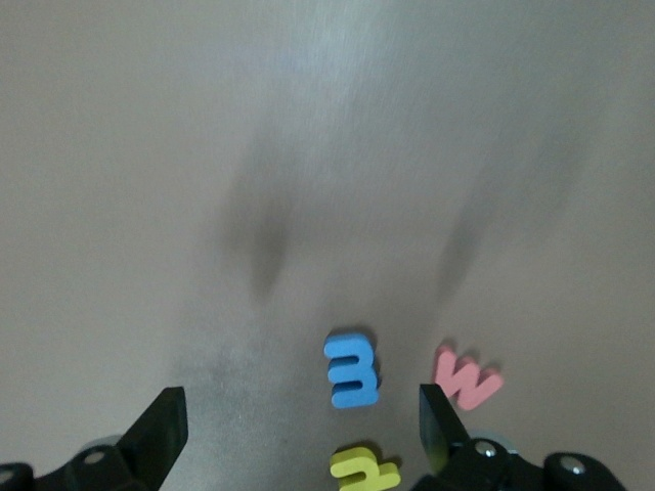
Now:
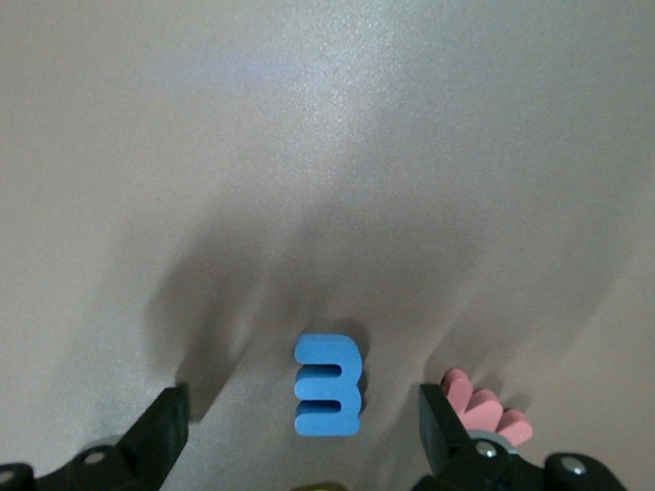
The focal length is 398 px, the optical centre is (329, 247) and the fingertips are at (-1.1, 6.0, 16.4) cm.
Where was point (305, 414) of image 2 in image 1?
[338, 393]
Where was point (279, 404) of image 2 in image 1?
[319, 388]
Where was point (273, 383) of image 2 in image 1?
[313, 374]
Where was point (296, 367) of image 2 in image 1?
[327, 361]
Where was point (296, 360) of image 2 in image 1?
[326, 356]
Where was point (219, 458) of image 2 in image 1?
[282, 433]
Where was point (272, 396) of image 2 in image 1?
[313, 383]
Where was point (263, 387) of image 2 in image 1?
[306, 378]
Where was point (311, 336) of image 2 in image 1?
[334, 337]
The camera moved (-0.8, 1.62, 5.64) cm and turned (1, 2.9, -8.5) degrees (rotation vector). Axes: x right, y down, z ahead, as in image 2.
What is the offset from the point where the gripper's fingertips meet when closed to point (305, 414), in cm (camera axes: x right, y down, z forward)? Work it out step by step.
Match in image 1: (338, 393)
Lens distortion: small
Without the rotation = (338, 393) rotated by (-1, -2.9, 8.5) degrees = (296, 399)
Disparity in y = 399 - 414 = -15 px
Pixels from centre = 399 - 247 = 152 px
Depth = (focal length × move down - pixels from centre × move ahead) / disparity = (398 × 1.62 - 152 × 5.64) / (-15) = (644.76 - 857.28) / (-15) = -212.52 / (-15) = 14.2 cm
Right of the camera = (x - centre x) × depth / focal length = (305 - 329) × 14.2 / 398 = -0.9 cm
Down from the camera = (y - centre y) × depth / focal length = (414 - 247) × 14.2 / 398 = 6.0 cm
Offset = (right, down, depth) - fingertips = (-0.9, 6.0, 14.2) - (-1.1, 6.0, 16.4) = (0.2, 0.0, -2.2) cm
Would the fingertips close on that exact spot? yes
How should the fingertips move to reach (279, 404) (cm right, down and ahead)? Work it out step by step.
Match in image 1: (319, 388)
Lens distortion: small
Without the rotation = (319, 388) rotated by (-1, -2.9, 8.5) degrees = (277, 392)
Disparity in y = 392 - 404 = -12 px
Pixels from centre = 392 - 247 = 145 px
Depth = (focal length × move down - pixels from centre × move ahead) / disparity = (398 × 1.62 - 145 × 5.64) / (-12) = (644.76 - 817.8) / (-12) = -173.04 / (-12) = 14.4 cm
Right of the camera = (x - centre x) × depth / focal length = (279 - 329) × 14.4 / 398 = -1.8 cm
Down from the camera = (y - centre y) × depth / focal length = (404 - 247) × 14.4 / 398 = 5.7 cm
Offset = (right, down, depth) - fingertips = (-1.8, 5.7, 14.4) - (-1.1, 6.0, 16.4) = (-0.7, -0.3, -2.0) cm
Would the fingertips close on that exact spot? yes
